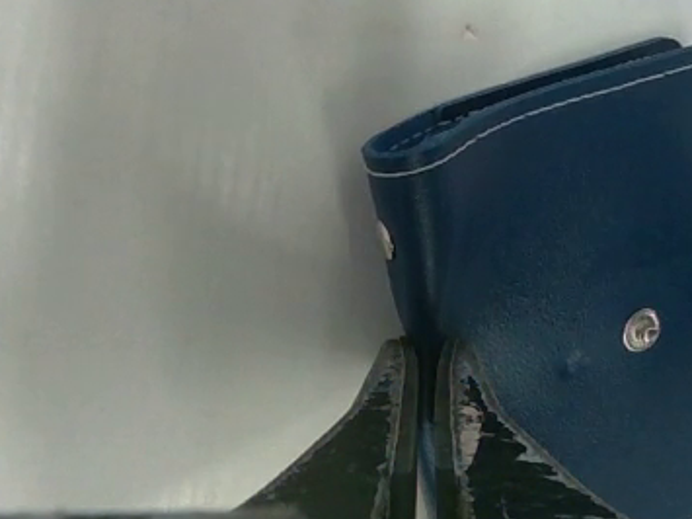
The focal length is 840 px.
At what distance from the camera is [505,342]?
152 millimetres

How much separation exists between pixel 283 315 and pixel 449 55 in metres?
0.053

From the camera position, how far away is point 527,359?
155 millimetres

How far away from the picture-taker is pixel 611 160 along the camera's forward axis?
5.99 inches

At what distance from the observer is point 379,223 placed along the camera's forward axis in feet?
0.461

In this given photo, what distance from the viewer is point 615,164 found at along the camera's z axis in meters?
0.153

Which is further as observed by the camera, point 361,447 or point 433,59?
point 433,59

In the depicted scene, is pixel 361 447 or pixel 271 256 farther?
pixel 271 256

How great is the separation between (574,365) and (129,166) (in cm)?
8.9

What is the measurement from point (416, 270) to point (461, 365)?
2.0 centimetres

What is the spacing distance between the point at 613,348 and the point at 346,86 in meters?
0.074

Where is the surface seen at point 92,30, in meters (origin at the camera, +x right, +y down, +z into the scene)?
(-0.035, -0.032, 0.122)

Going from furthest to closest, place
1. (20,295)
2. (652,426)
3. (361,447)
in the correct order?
(652,426)
(20,295)
(361,447)

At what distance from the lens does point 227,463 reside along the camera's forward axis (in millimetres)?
147

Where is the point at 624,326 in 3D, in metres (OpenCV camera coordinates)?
(0.056, 0.013, 0.163)

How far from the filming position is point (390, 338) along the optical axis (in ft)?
0.504

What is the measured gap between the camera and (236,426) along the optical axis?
0.146 m

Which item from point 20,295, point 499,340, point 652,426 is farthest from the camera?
point 652,426

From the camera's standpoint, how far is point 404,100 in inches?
5.66

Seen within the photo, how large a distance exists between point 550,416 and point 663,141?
57 millimetres

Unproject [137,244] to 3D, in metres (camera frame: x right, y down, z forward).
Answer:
(-0.031, -0.002, 0.132)

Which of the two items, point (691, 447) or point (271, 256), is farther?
point (691, 447)
